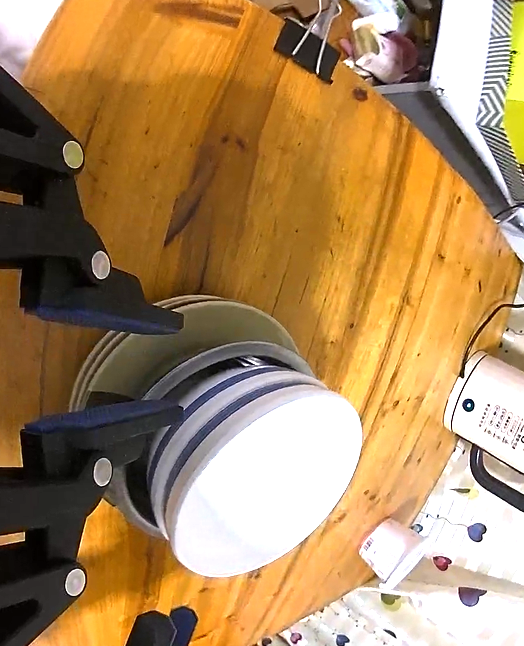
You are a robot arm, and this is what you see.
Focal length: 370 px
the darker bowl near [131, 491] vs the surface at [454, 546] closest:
the darker bowl near [131, 491]
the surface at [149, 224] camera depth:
19 centimeters
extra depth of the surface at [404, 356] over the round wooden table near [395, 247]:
7 centimeters
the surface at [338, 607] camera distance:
84 centimeters
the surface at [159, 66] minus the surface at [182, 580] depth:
-13 centimeters
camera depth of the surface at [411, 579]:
63 centimeters
